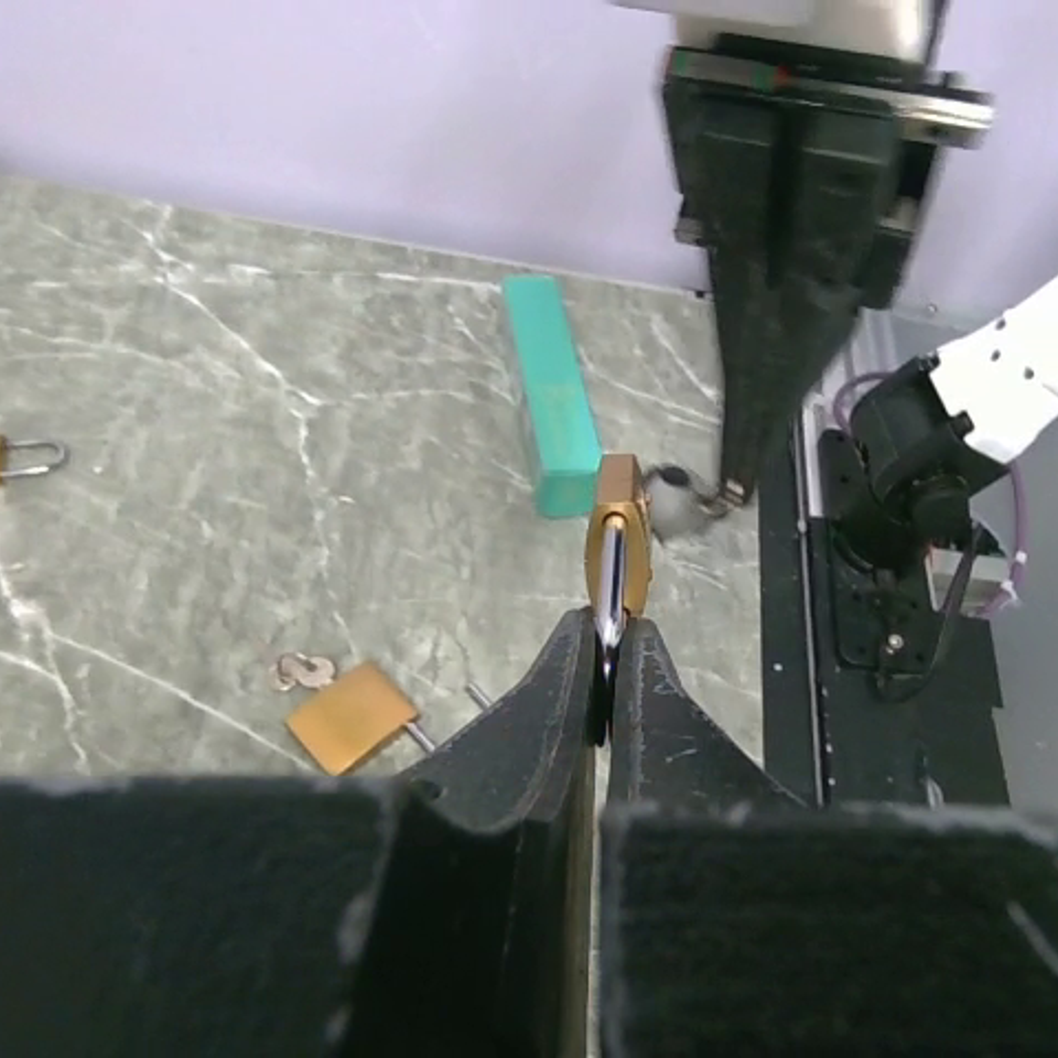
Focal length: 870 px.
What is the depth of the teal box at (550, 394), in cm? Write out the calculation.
Physical span ≈ 4.2 cm
Edges: (523, 399), (584, 390)
Span in pixels = sqrt((584 - 523)^2 + (399 - 390)^2) = 62 px
Distance from the camera = focal length * physical span / span in pixels = 870 * 4.2 / 62 = 58.9 cm
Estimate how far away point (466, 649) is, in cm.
51.9
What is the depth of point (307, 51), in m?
0.629
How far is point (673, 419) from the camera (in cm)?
65.3
